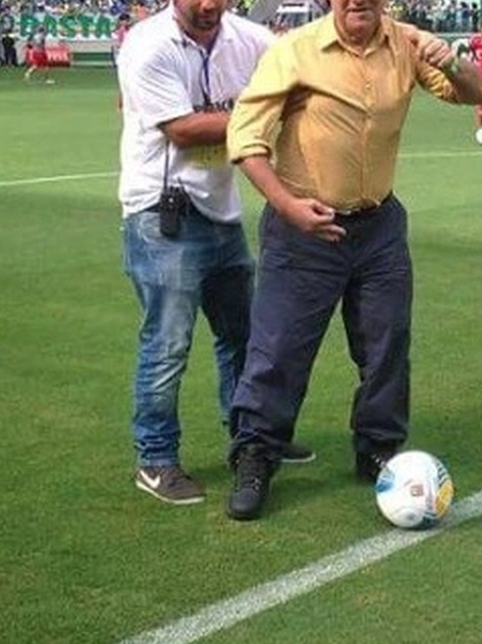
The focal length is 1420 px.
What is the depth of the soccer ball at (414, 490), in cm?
500.0
